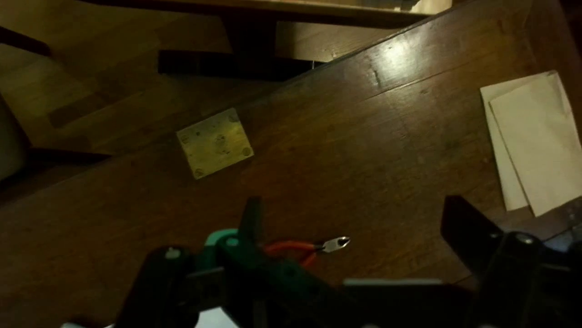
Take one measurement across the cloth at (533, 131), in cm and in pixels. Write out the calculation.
Real size ≈ 18.8 cm
Edge pixels: (522, 78), (550, 210)
Size in pixels = √((550 − 522)² + (210 − 78)²) = 135 px
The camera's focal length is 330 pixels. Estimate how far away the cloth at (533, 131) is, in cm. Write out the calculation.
Distance = focal length × real size / size in pixels = 330 × 18.8 / 135 = 46.0 cm
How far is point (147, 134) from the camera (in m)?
1.18
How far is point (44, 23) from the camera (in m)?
1.14
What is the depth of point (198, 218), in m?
0.43
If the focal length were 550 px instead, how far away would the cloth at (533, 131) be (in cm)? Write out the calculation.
Distance = focal length × real size / size in pixels = 550 × 18.8 / 135 = 76.6 cm
